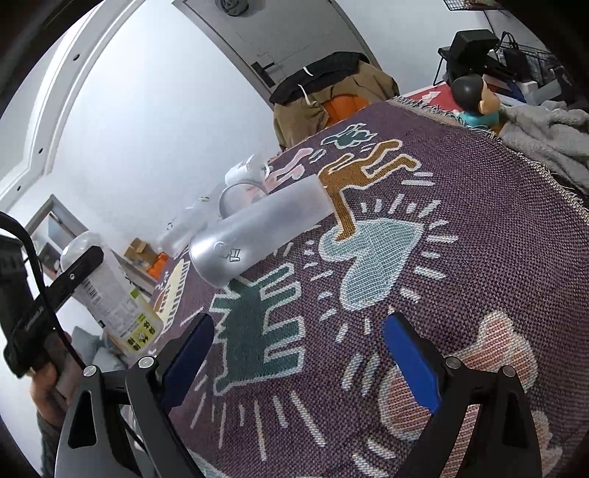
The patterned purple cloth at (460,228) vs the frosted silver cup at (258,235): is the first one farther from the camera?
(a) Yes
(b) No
b
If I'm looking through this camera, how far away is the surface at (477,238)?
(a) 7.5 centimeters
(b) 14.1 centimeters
b
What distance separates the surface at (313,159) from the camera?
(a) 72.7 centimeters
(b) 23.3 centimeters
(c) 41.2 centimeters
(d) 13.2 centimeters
c
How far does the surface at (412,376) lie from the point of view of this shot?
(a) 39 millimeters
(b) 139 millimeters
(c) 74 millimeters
c
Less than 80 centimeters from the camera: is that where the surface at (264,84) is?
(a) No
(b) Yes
a
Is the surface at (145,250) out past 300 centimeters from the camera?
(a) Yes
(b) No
b
